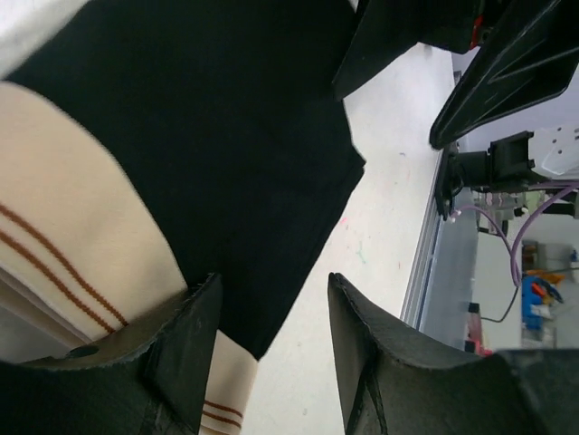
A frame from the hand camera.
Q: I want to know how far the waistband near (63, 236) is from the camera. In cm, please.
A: The camera is 9.0 cm from the waistband near (63, 236).
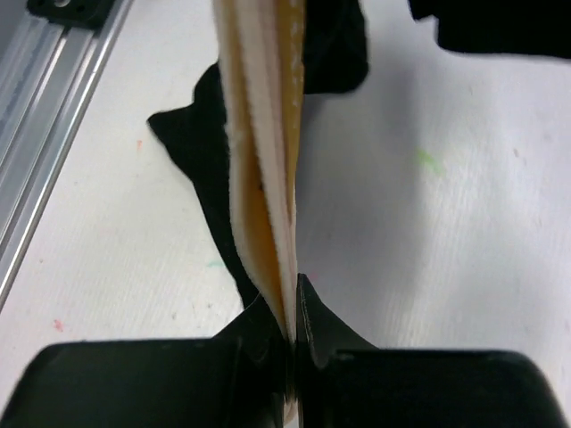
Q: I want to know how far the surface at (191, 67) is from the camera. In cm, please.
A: The camera is 25.0 cm from the surface at (191, 67).
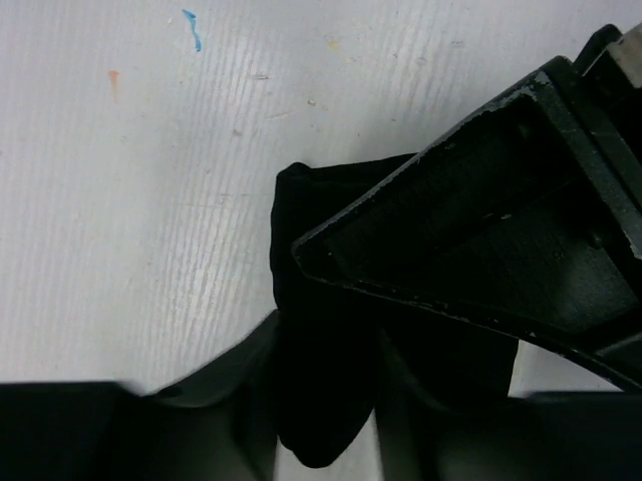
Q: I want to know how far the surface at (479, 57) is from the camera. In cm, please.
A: The camera is 15.9 cm from the surface at (479, 57).
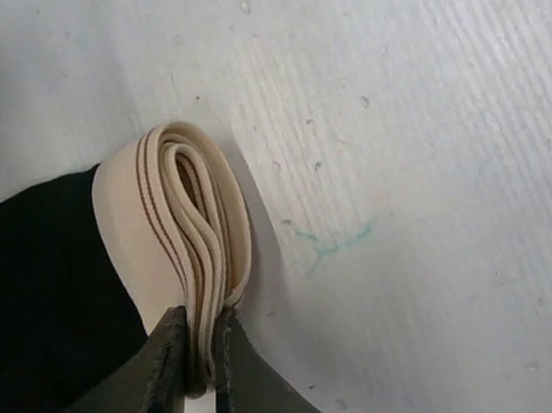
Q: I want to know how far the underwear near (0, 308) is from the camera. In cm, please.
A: The camera is 18.1 cm from the underwear near (0, 308).
